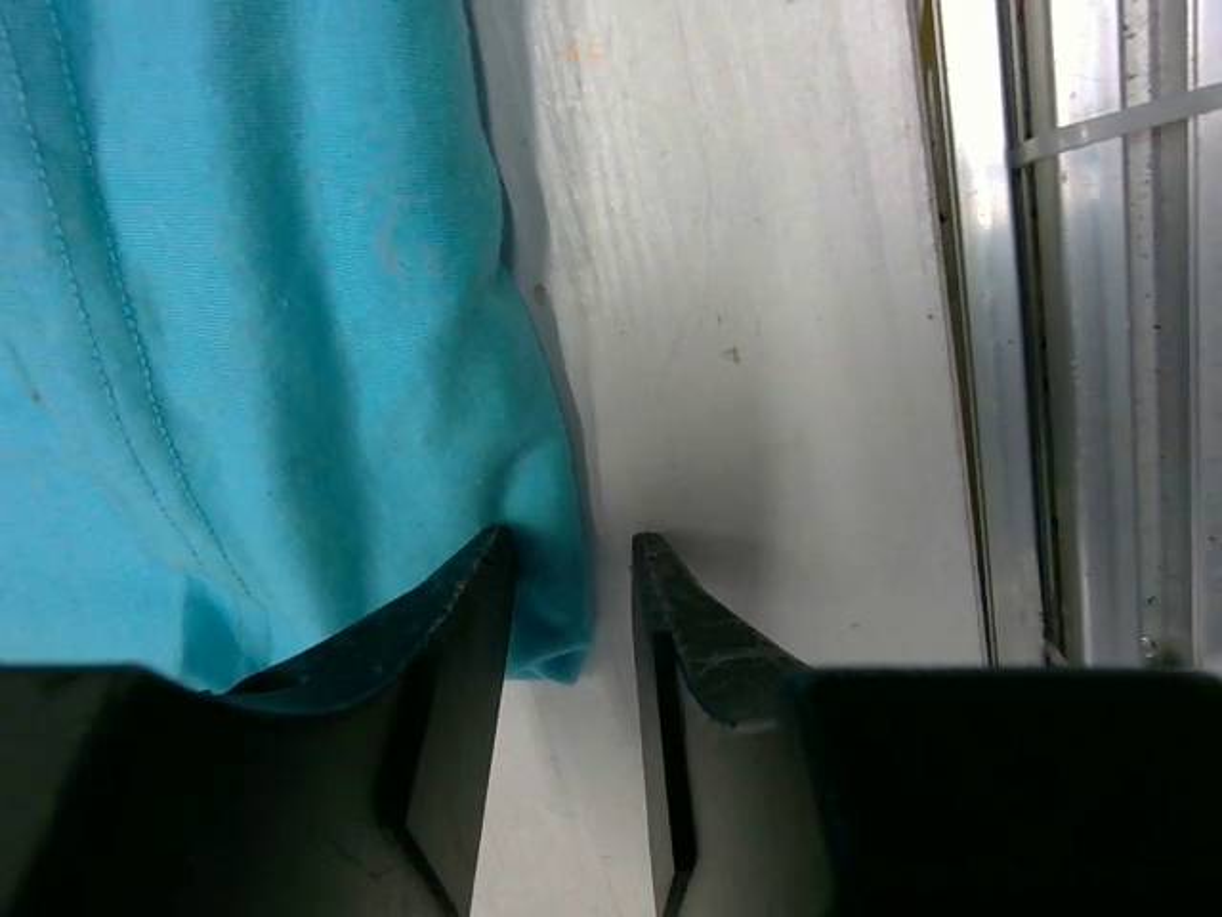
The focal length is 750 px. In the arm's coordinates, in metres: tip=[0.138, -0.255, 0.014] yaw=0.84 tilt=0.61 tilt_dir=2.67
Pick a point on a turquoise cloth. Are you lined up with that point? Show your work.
Turquoise cloth: at (277, 392)
Where the gripper would land, going straight down: (569, 550)
Error right in the picture ≈ -0.043 m
Error up in the picture ≈ 0.035 m
Picture right, in the arm's axes = (cos(yaw), sin(yaw)) = (cos(0.84), sin(0.84)) = (0.667, 0.745)
Picture up, in the arm's axes = (-sin(yaw), cos(yaw)) = (-0.745, 0.667)
Move = error right × picture right + error up × picture up = -0.043 × (0.667, 0.745) + 0.035 × (-0.745, 0.667) = (-0.055, -0.009) m
Target = tip + move = (0.138, -0.255) + (-0.055, -0.009) = (0.083, -0.264) m
Distance to move = √((-0.055)² + (-0.009)²) = 0.056 m
Lined up (within 0.02 m)? 0.056 ≥ 0.02, so no
